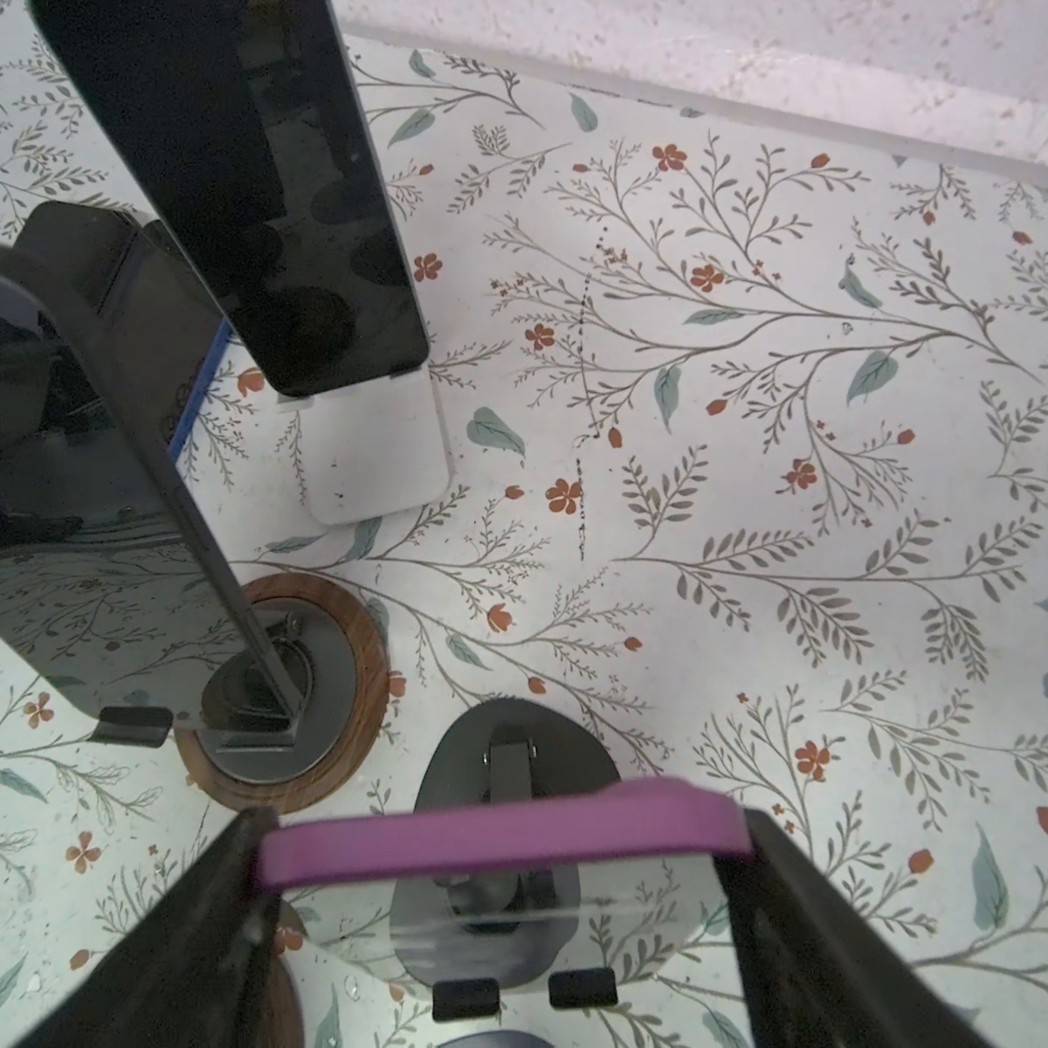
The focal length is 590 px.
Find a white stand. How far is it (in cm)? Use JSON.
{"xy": [373, 434], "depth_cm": 28.0}
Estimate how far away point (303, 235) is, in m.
0.20
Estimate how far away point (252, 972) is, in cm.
8.4
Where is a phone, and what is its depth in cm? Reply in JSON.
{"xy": [216, 85], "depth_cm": 15.9}
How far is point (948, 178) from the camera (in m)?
0.31
